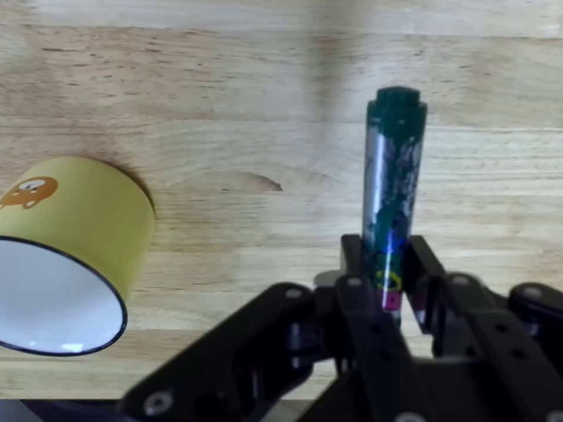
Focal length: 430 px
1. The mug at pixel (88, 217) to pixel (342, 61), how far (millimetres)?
160
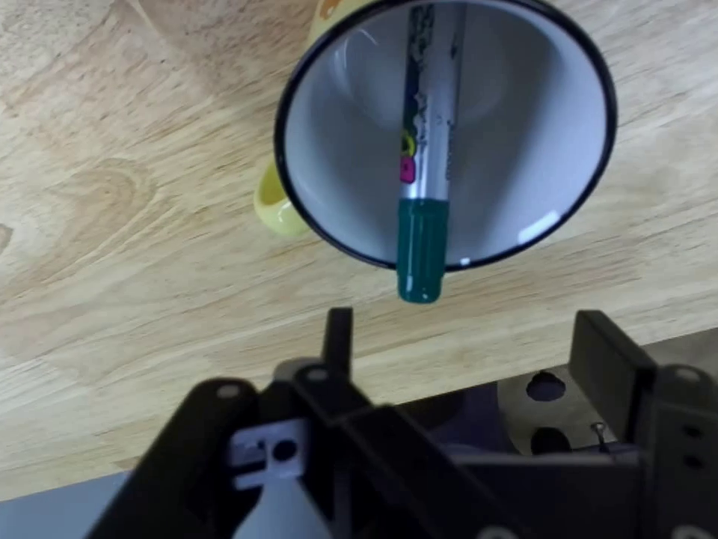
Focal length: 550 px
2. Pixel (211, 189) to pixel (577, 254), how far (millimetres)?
202
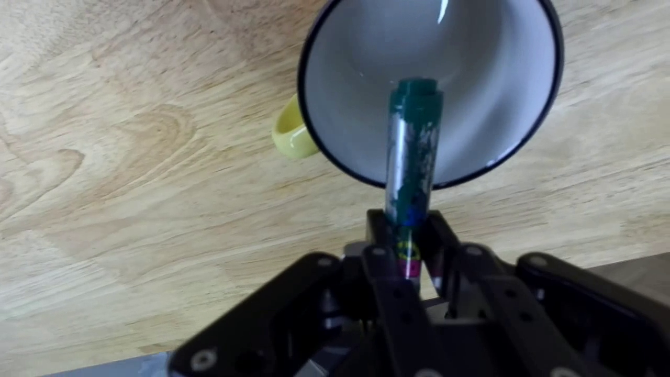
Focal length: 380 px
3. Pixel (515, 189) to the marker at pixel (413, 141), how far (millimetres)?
177
